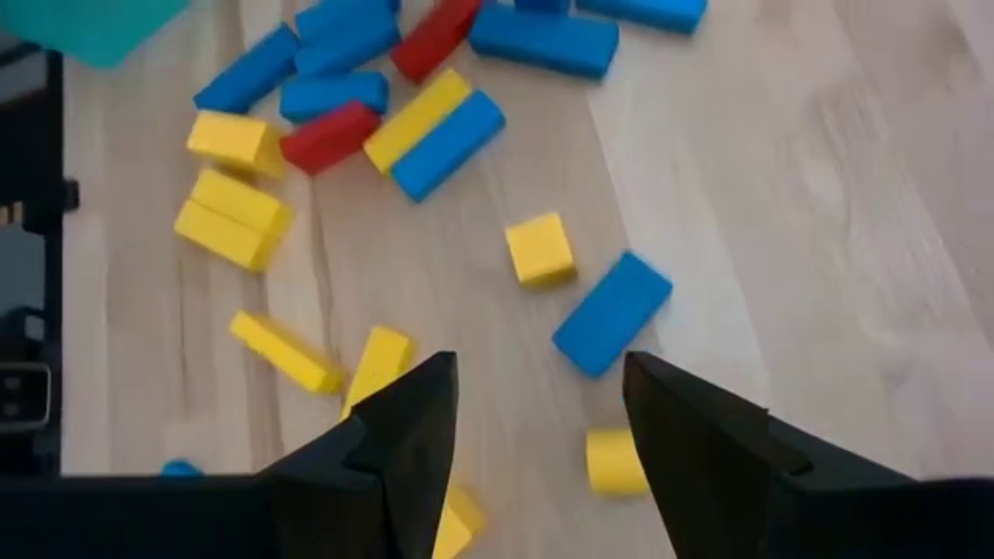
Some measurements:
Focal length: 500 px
If things can only be pushed rightward in the camera's view, which of the long blue block near (x=564, y=44) or the red block near (x=326, y=140) should be pushed to widen the gap between them? the long blue block
If this image were rotated a full 360 degrees, on which side of the red block near (x=326, y=140) would the long blue block near (x=564, y=44) be, right or left? right
